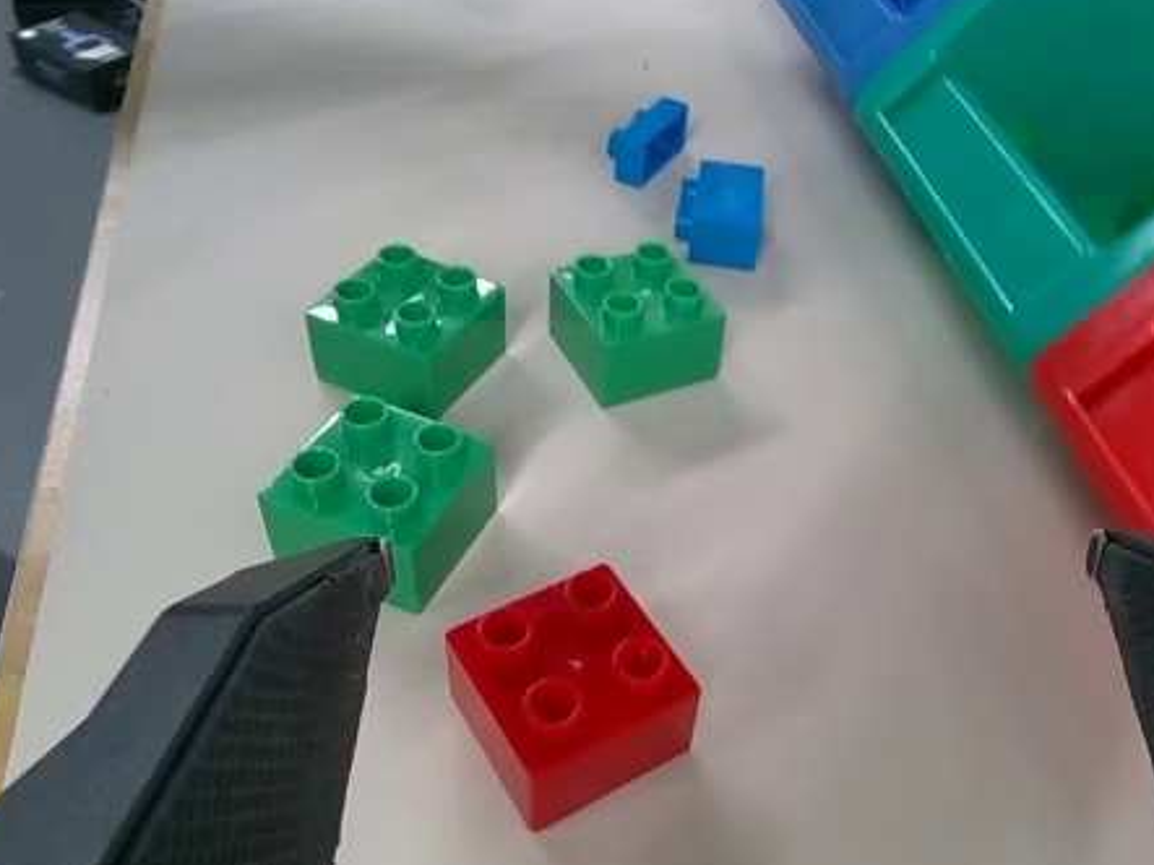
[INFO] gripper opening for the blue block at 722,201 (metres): 0.025
